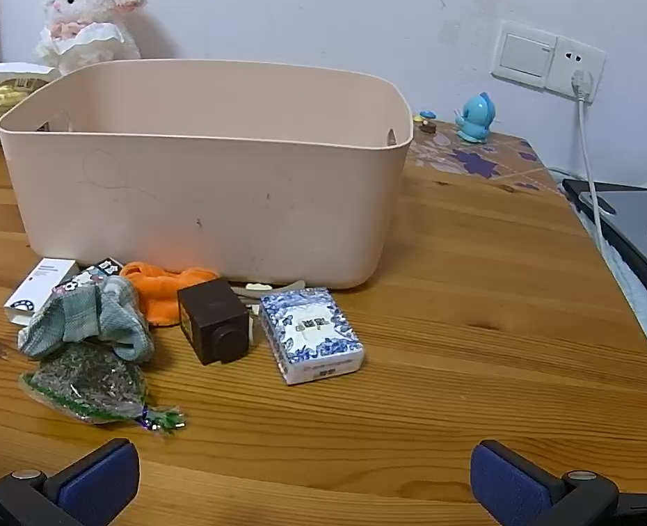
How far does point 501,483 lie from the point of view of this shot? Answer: 11.1 centimetres
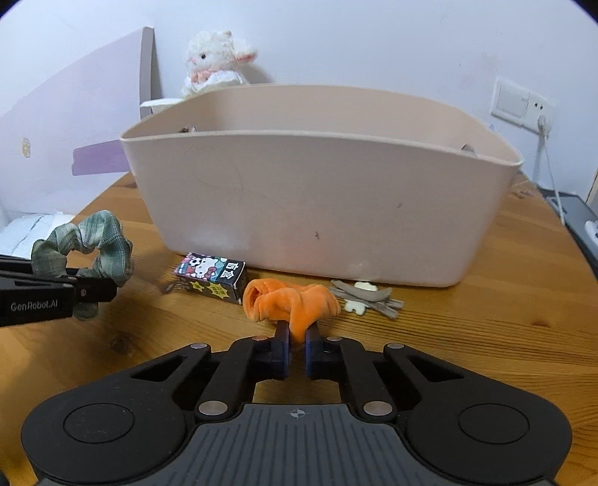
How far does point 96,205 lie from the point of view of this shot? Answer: 33.7 centimetres
